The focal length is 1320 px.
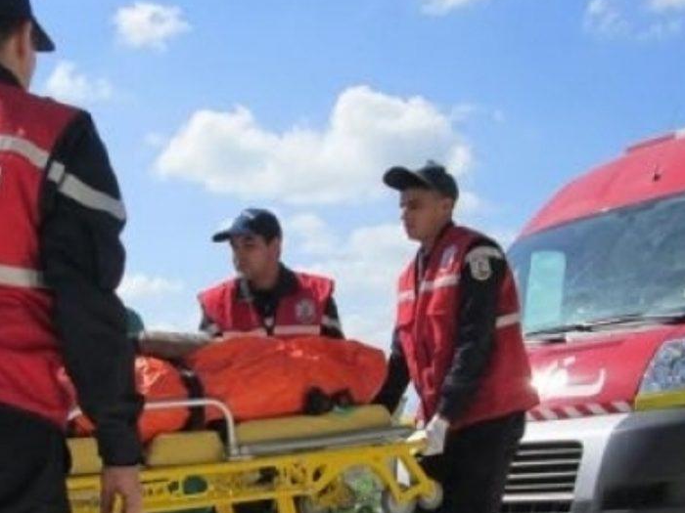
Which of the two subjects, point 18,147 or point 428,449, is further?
point 428,449

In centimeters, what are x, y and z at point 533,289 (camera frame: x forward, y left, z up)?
(744, -107, -19)

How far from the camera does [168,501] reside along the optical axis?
175 inches

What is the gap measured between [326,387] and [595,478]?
5.67 ft

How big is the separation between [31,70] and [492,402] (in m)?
2.94

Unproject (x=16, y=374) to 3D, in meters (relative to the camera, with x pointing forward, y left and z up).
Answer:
(2.68, 0.67, -0.24)

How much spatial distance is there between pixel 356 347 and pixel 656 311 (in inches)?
82.9

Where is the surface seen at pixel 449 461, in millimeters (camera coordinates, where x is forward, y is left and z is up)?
(5507, -443, -853)

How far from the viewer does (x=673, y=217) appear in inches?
277

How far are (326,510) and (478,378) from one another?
808mm

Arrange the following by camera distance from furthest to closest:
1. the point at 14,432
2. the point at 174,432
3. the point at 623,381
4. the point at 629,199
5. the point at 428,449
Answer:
1. the point at 629,199
2. the point at 623,381
3. the point at 428,449
4. the point at 174,432
5. the point at 14,432

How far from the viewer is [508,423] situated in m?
5.47

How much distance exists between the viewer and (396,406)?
19.5ft

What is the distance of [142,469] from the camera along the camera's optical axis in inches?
165

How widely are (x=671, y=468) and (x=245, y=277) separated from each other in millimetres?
2301

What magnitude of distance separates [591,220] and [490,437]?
7.82 feet

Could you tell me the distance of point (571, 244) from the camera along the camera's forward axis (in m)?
7.42

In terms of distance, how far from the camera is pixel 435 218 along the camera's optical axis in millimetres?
5760

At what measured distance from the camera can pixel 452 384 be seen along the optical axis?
531 cm

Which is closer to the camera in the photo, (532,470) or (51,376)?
(51,376)

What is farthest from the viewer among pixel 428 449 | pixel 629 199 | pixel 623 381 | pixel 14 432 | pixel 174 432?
pixel 629 199

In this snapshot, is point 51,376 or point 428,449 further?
point 428,449

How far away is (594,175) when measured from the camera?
7976mm
